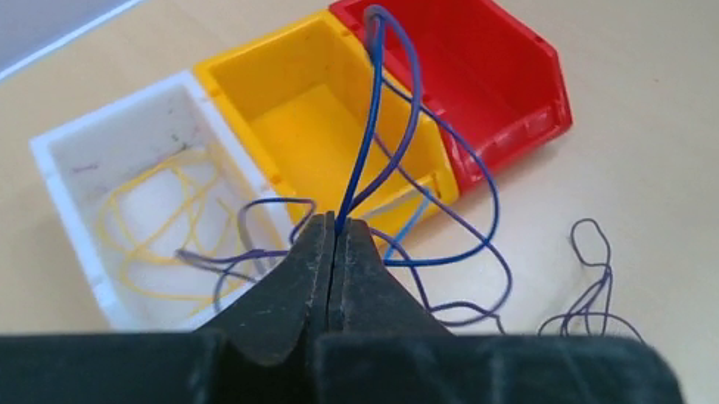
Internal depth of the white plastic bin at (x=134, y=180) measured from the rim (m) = 0.075
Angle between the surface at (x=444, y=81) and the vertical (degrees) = 89
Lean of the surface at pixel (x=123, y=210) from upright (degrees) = 85
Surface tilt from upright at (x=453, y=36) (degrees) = 5
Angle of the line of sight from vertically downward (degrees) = 30
